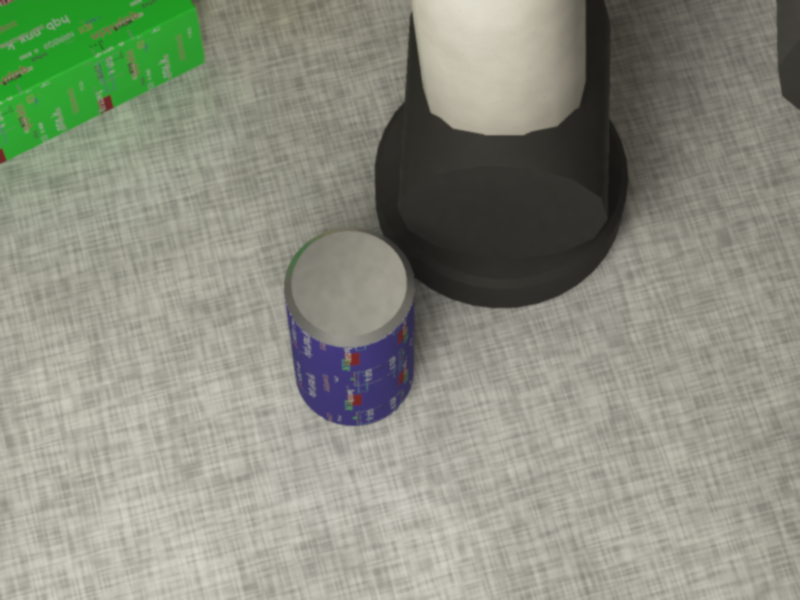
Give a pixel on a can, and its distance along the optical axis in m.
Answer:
[351,325], 1.037 m

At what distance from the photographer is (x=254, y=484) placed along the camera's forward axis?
113.2 cm

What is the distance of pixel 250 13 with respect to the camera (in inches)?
49.33

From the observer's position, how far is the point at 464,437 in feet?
3.750

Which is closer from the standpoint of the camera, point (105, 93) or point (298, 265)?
point (298, 265)

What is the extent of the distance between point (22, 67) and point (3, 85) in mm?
15

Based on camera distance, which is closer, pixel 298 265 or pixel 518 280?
pixel 298 265

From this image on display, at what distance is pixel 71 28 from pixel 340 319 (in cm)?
26.5

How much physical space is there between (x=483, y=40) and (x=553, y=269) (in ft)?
0.701

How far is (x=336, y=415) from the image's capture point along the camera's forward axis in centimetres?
112.9

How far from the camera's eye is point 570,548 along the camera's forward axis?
43.99 inches

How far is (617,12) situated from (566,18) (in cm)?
28.4

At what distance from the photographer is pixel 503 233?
1.110m

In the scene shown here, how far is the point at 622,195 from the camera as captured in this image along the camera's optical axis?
1.165 metres

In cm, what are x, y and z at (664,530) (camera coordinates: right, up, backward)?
(14.2, -12.4, -112.1)

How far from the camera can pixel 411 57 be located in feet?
3.654

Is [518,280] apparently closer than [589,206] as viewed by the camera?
No

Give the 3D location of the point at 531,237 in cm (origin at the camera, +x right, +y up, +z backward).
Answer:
(7.0, 3.3, -111.2)
